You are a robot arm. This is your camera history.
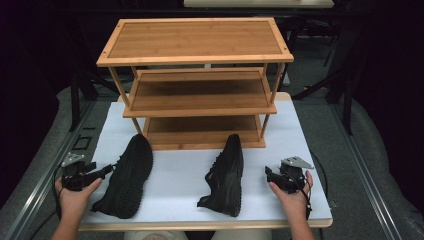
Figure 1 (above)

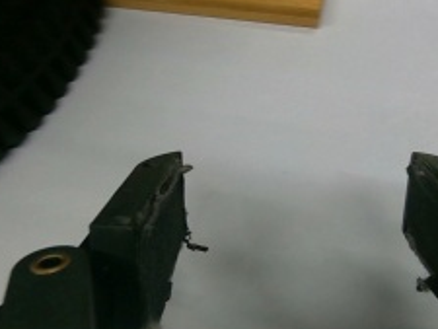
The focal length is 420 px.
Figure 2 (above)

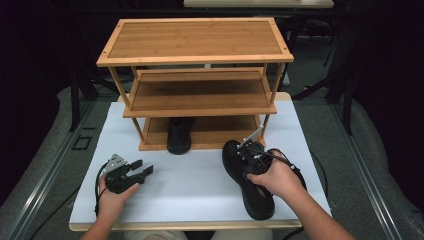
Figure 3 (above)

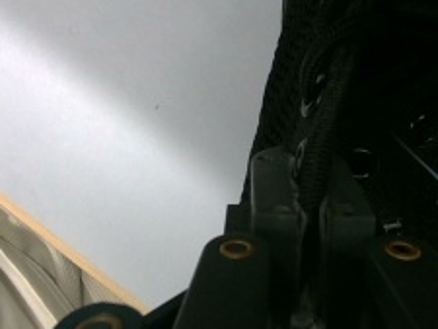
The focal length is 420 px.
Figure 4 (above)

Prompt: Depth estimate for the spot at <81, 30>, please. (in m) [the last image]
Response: 0.206 m

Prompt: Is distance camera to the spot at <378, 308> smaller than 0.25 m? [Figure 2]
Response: yes

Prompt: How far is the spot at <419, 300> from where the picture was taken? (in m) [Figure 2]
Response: 0.110 m

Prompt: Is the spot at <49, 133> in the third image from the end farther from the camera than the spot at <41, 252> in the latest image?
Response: no

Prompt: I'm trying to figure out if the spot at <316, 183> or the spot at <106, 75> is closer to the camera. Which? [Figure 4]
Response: the spot at <316, 183>

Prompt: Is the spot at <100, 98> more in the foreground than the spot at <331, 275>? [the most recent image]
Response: no

